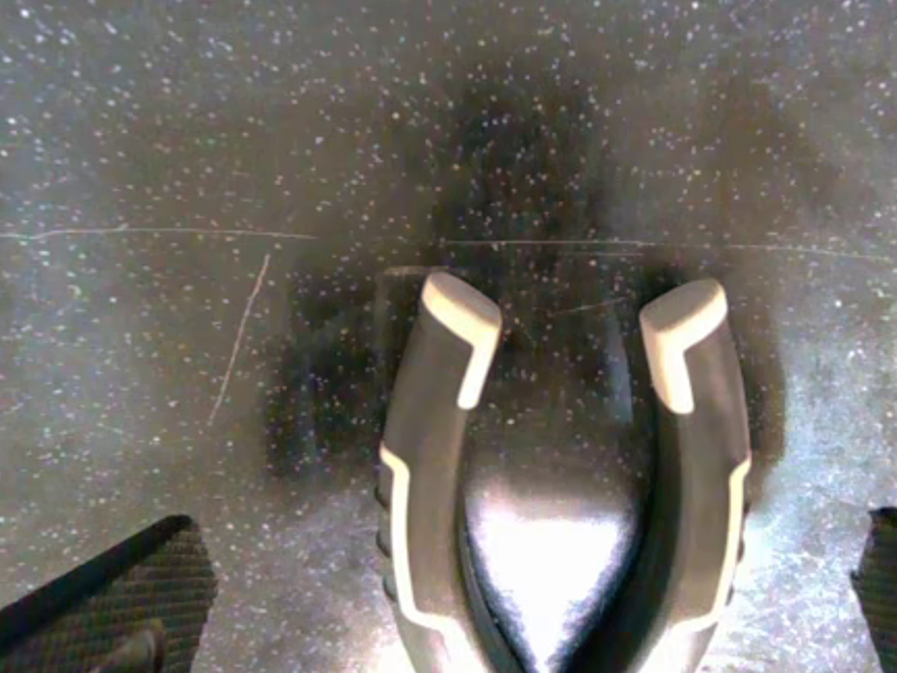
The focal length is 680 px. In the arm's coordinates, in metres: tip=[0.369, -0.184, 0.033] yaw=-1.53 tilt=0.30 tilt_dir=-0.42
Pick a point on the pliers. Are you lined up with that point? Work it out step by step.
Pliers: pixel (648, 638)
Going straight down, the gripper lands at: (511, 498)
Gap right in the image ≈ 0.022 m
Gap up in the image ≈ -0.020 m
Image right, in the arm's axes = (cos(yaw), sin(yaw)) = (cos(-1.53), sin(-1.53)) = (0.041, -0.999)
Image up, in the arm's axes = (-sin(yaw), cos(yaw)) = (0.999, 0.041)
Move = gap right × image right + gap up × image up = 0.022 × (0.041, -0.999) + (-0.020) × (0.999, 0.041) = (-0.019, -0.023) m
New position = tip + move = (0.369, -0.184) + (-0.019, -0.023) = (0.350, -0.207) m
Distance to move = √((-0.019)² + (-0.023)²) = 0.030 m
Lined up (within 0.02 m)? 0.030 ≥ 0.02, so no
